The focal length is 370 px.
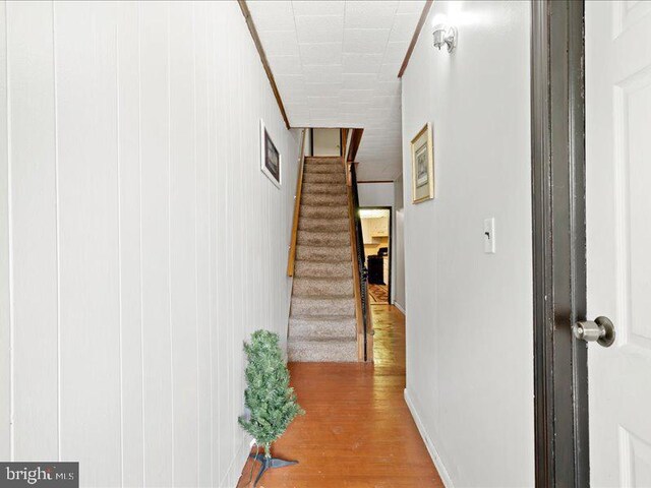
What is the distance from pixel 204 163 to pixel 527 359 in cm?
132

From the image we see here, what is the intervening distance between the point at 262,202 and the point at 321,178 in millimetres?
3540

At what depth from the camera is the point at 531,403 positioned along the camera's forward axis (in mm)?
1097

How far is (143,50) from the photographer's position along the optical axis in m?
0.99

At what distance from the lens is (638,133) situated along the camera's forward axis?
32.4 inches

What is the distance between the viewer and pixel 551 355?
1.01 meters

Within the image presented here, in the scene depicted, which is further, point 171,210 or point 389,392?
point 389,392

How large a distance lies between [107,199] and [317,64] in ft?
7.34

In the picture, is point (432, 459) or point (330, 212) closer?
point (432, 459)

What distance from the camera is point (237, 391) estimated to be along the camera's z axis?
1875 mm

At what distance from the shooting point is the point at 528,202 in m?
1.11

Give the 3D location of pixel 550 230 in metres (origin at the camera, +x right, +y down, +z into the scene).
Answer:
(0.62, -0.04, 1.01)

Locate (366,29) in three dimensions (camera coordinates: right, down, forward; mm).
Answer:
(251, -1307, 2234)

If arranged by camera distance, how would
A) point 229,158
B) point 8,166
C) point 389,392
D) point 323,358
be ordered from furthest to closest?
point 323,358 > point 389,392 > point 229,158 > point 8,166

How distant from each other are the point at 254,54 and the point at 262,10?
1.09ft

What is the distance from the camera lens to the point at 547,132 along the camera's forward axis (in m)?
1.01

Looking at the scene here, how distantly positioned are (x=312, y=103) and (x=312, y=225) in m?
2.09

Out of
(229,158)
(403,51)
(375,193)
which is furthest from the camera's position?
(375,193)

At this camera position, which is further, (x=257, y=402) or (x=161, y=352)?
(x=257, y=402)

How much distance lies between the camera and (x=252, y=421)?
1905mm

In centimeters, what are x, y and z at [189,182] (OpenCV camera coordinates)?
(-48, -22, 129)

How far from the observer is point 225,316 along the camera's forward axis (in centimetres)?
168

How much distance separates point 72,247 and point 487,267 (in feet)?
4.20
